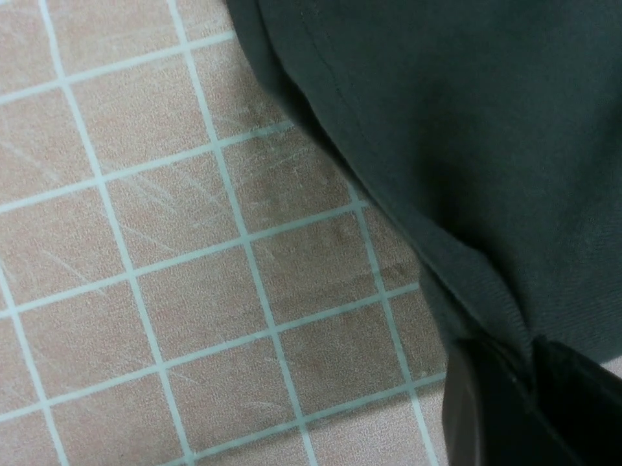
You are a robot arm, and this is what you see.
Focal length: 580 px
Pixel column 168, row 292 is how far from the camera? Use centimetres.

23.7 cm.

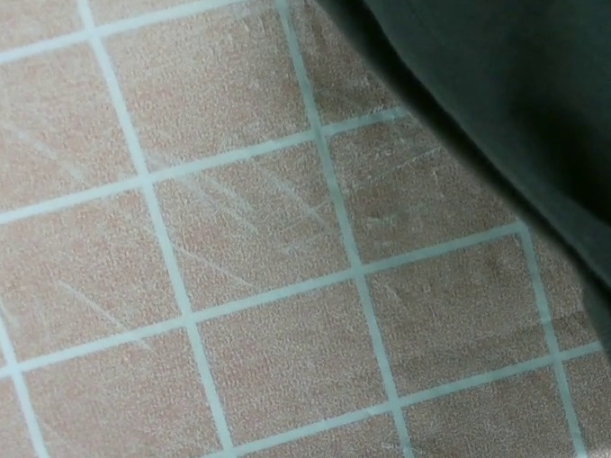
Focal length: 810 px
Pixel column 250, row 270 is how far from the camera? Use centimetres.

22.9 cm.

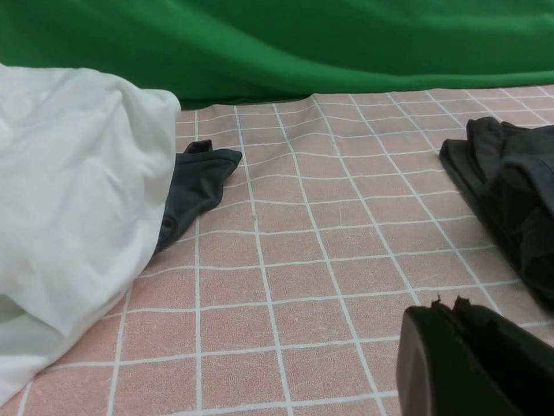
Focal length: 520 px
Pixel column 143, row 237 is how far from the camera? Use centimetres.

34.1 cm.

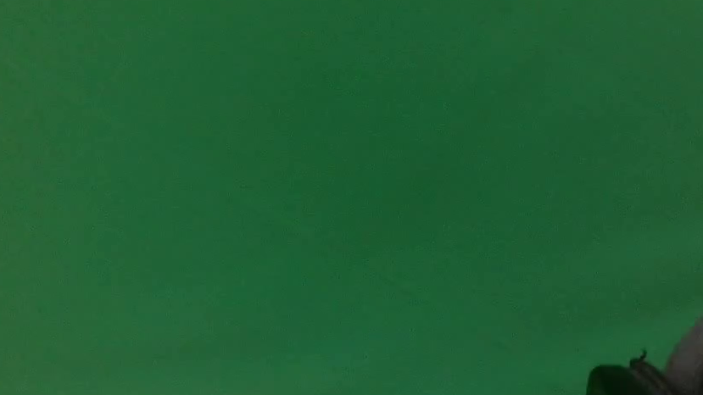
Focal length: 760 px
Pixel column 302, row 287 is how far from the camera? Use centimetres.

47.6 cm.

